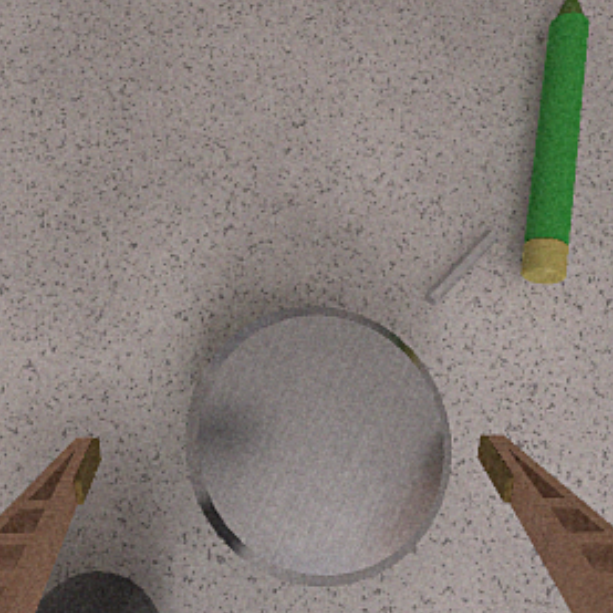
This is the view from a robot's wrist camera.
the can at column 317, row 445 depth estimate (centimetres)	17.9
viewer distance to the marker at column 556, row 147 (centimetres)	23.9
the point at column 490, row 600 z distance from camera (centimetres)	21.3
estimated depth of the point at column 111, row 545 (centimetres)	19.4
viewer distance to the point at column 611, row 32 (centimetres)	27.6
est. distance the can at column 317, row 445 to the point at column 456, row 574 (centimetres)	7.8
